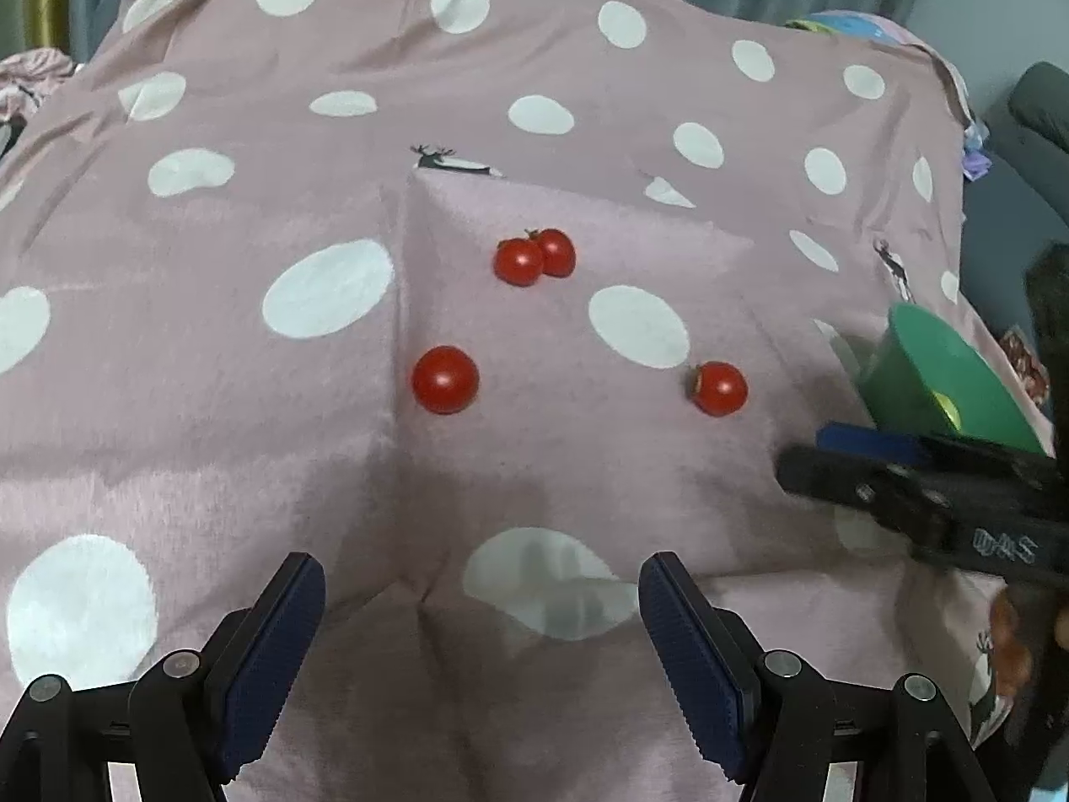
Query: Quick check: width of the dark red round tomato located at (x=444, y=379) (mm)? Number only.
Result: 29
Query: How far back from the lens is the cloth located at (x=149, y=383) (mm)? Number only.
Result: 198
